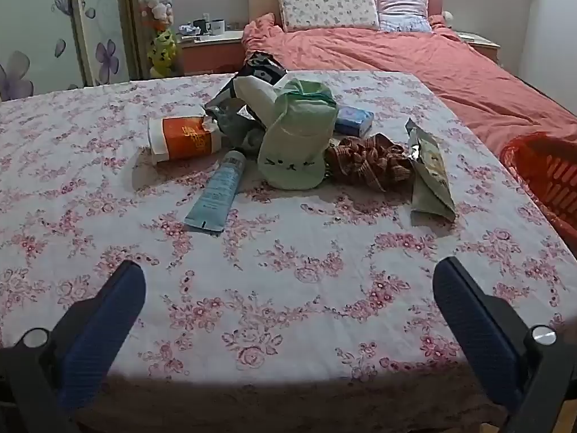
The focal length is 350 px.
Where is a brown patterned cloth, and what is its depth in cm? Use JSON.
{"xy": [376, 163], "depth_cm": 34.6}
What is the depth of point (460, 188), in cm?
36.3
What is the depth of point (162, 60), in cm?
229.9
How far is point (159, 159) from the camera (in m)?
0.370
